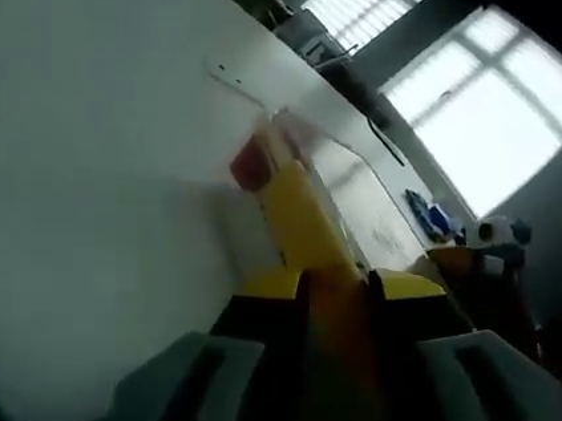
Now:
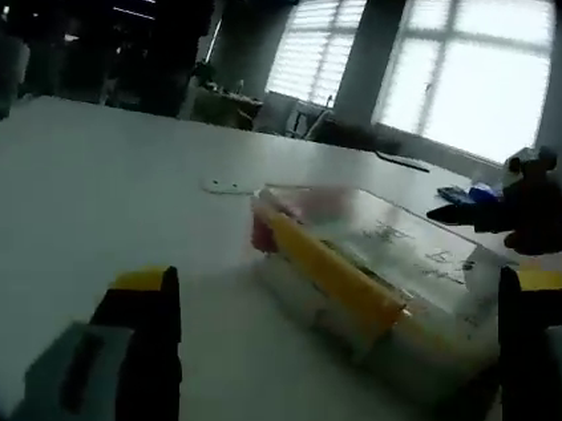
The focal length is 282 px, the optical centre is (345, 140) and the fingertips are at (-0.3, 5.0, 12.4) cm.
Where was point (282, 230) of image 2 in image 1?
[285, 180]
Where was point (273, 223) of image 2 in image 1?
[280, 168]
